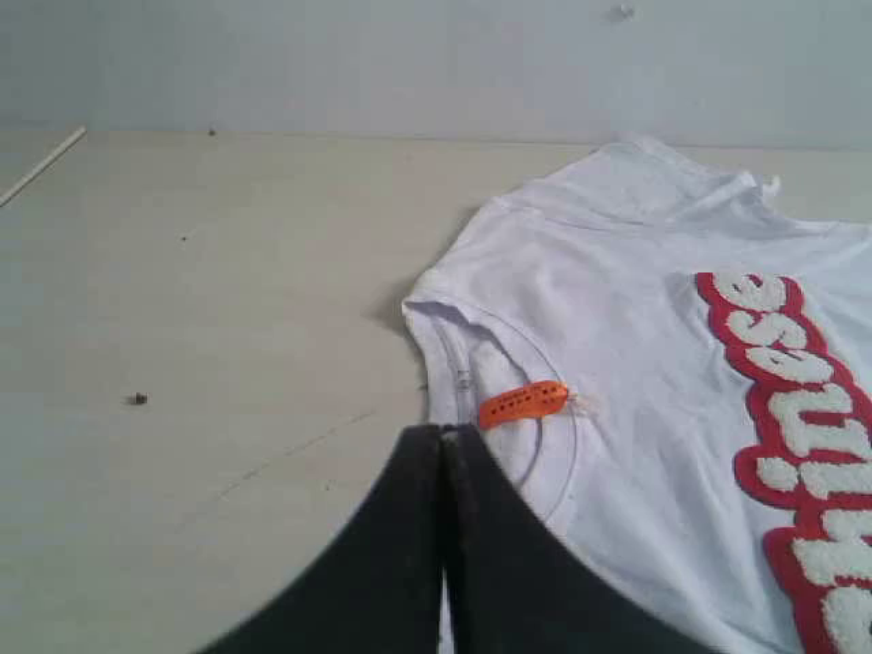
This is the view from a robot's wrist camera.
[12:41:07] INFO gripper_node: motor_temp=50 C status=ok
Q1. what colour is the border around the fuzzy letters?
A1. red

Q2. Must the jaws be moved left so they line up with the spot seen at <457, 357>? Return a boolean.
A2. false

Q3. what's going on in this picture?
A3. a white shirt with fuzzy white and red lettering is spread out on a pale surface with a small orange object on it, and a dark gripper pokes in from the bottom.

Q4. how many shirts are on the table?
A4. there's one shirt on the table.

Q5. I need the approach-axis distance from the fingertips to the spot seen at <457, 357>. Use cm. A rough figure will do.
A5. 26 centimetres

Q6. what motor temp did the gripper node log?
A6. the gripper node logged a motor temp of 50 c.

